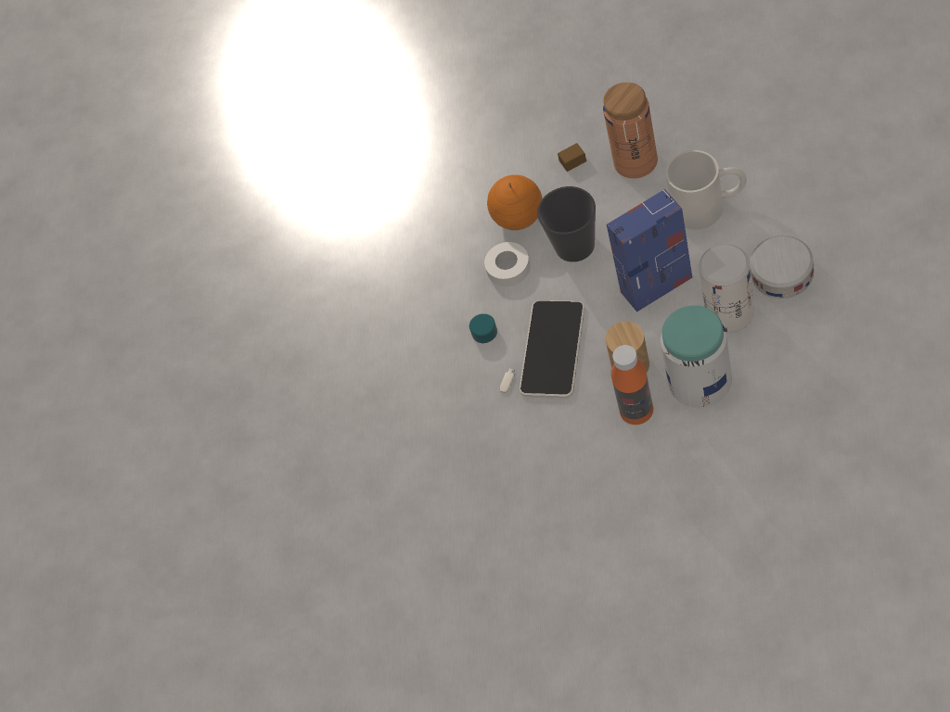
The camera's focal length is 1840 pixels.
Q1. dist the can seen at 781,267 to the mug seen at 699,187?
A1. 0.20 m

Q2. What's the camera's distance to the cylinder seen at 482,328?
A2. 2.54 m

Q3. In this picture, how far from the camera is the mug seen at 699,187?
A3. 2.62 m

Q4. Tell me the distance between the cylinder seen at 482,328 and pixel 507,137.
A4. 0.35 m

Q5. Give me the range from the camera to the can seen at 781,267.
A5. 2.48 m

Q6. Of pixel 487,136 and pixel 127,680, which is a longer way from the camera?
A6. Pixel 487,136

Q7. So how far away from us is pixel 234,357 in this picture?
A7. 2.62 m

